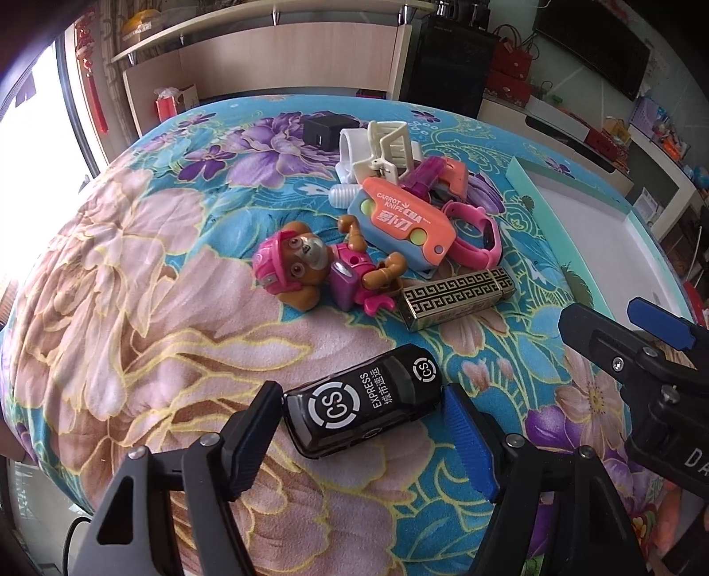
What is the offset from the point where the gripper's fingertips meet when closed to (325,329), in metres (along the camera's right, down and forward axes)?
(-0.018, -0.026, 0.010)

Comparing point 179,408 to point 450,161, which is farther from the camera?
point 450,161

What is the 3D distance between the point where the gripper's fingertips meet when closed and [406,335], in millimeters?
37

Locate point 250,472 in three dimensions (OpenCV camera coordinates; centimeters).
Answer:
(-3.5, 5.0, 7.0)

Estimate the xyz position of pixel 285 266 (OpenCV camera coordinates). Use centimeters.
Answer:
(-3.5, -2.2, 12.5)

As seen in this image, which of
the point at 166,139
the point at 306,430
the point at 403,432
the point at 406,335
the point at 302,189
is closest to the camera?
the point at 306,430

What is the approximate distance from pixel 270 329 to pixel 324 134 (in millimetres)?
214

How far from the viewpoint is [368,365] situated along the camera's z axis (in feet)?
0.34

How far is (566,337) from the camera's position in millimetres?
93

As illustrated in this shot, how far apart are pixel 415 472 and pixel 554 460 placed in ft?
0.22

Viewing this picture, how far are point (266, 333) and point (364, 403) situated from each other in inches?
2.72

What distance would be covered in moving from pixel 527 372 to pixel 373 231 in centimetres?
12.8

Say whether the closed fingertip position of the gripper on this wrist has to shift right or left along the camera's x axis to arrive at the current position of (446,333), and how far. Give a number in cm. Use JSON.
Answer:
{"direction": "right", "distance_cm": 4.9}

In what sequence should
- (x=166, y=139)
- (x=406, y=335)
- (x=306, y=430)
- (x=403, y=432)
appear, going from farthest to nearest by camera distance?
(x=166, y=139) > (x=406, y=335) > (x=403, y=432) > (x=306, y=430)

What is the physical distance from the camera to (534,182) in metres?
0.26

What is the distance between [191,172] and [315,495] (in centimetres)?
29.0

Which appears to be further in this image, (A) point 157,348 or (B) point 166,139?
(B) point 166,139

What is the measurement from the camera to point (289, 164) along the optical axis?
221 mm

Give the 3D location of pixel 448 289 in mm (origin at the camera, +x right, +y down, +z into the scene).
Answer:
(50, -13, 147)

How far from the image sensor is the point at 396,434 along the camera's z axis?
0.12 meters

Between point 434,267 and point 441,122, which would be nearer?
point 434,267

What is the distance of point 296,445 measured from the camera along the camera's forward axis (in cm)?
9.8

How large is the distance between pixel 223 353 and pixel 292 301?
46 millimetres

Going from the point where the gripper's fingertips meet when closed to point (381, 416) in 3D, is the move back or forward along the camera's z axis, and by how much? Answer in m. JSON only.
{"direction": "back", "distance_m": 0.034}

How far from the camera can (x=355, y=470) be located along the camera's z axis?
10.7 cm

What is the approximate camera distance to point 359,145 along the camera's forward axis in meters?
0.18

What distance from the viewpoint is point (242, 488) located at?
63mm
